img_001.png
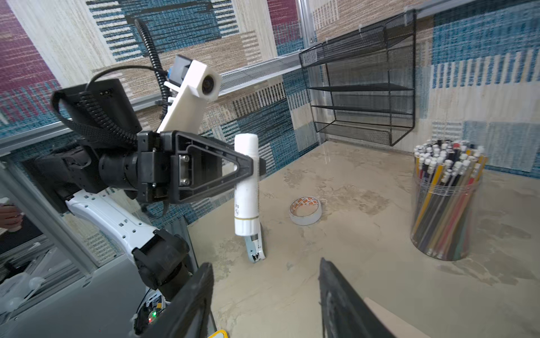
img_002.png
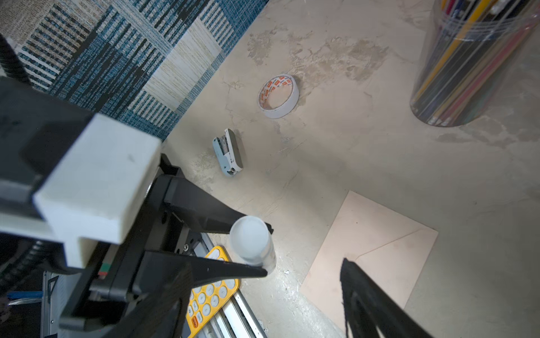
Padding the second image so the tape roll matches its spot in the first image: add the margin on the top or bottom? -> top
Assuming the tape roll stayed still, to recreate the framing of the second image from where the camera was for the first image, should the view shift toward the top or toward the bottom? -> toward the bottom
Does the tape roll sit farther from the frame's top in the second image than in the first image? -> no
